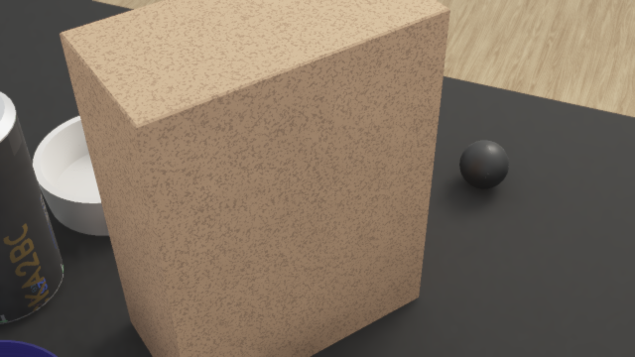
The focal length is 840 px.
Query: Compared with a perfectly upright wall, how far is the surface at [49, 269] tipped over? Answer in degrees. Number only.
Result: 0
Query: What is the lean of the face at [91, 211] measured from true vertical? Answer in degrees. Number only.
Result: 5
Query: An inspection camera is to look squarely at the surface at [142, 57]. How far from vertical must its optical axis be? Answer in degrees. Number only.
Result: 0
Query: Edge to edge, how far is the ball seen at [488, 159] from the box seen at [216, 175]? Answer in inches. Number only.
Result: 3
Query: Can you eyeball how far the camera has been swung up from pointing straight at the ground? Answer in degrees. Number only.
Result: 48
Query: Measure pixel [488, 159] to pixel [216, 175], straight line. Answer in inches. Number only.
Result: 10
